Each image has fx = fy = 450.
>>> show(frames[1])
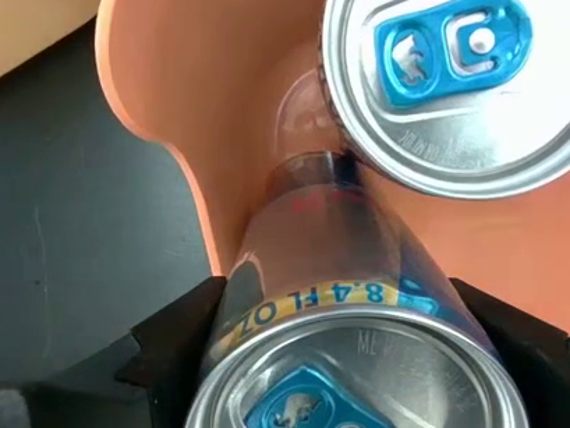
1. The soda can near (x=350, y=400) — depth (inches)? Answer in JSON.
{"result_in": 2.5}
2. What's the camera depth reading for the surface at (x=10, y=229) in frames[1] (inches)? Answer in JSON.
{"result_in": 9.2}
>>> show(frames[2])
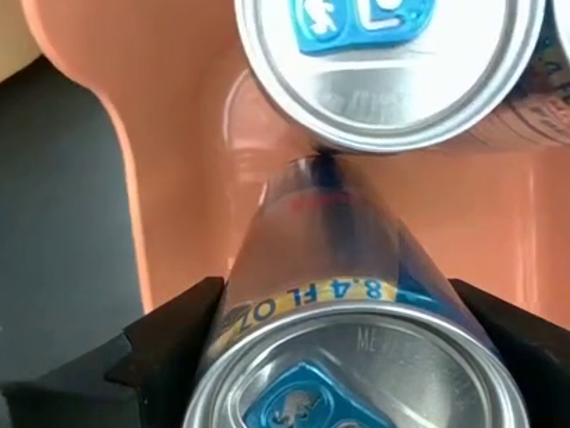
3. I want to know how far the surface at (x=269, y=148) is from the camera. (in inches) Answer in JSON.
{"result_in": 8.3}
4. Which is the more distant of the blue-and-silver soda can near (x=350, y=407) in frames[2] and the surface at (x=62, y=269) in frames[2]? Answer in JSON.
{"result": "surface at (x=62, y=269) in frames[2]"}
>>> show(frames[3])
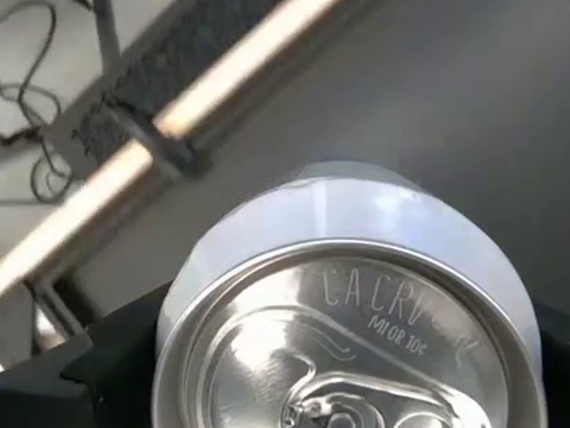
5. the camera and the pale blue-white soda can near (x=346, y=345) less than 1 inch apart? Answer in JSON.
{"result": false}
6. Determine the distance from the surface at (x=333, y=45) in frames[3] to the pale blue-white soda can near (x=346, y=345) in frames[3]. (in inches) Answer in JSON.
{"result_in": 12.1}
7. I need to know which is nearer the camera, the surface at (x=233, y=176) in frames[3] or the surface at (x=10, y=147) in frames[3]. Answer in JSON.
{"result": "surface at (x=233, y=176) in frames[3]"}
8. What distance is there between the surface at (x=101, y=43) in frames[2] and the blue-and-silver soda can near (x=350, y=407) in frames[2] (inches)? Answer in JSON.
{"result_in": 4.3}
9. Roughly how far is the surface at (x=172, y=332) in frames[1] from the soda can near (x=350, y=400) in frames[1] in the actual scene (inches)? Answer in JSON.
{"result_in": 1.2}
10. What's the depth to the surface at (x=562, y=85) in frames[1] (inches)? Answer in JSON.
{"result_in": 3.0}
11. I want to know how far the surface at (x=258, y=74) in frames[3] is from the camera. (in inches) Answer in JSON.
{"result_in": 13.2}
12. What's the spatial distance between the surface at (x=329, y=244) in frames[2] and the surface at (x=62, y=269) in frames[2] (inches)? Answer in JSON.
{"result_in": 7.5}
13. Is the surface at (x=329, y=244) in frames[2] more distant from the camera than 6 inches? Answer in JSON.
{"result": false}
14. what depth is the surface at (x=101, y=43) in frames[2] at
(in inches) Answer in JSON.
{"result_in": 4.8}
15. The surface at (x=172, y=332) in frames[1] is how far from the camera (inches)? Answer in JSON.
{"result_in": 2.9}
